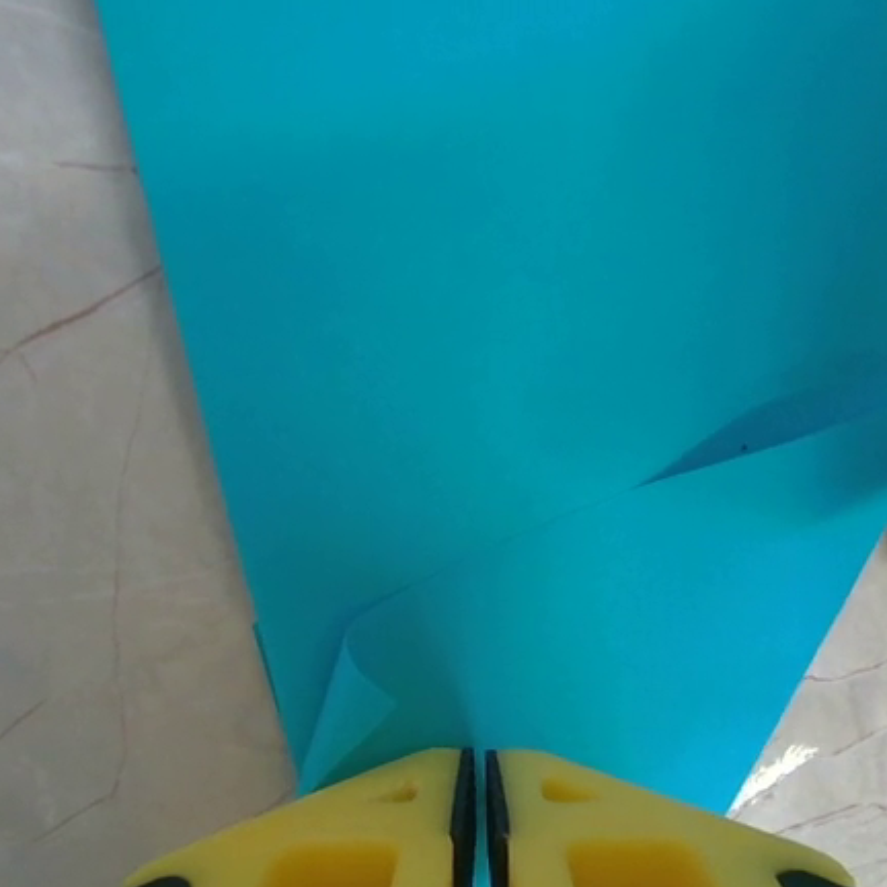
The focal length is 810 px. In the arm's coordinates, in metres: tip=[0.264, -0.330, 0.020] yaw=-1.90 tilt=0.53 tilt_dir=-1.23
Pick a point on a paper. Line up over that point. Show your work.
Paper: pixel (555, 282)
Going straight down, the gripper lands at: (470, 780)
Gap right in the picture ≈ 0.009 m
Gap up in the picture ≈ 0.058 m
Picture right, in the arm's axes = (cos(yaw), sin(yaw)) = (cos(-1.90), sin(-1.90)) = (-0.323, -0.946)
Picture up, in the arm's axes = (-sin(yaw), cos(yaw)) = (0.946, -0.323)
Move = gap right · picture right + gap up · picture up = 0.009 · (-0.323, -0.946) + 0.058 · (0.946, -0.323) = (0.052, -0.027) m
Goal = tip + move = (0.264, -0.330) + (0.052, -0.027) = (0.316, -0.357) m
Length of the move = √(0.052² + (-0.027)²) = 0.059 m
Lined up to begin with (within 0.02 m)? 0.059 ≥ 0.02, so no
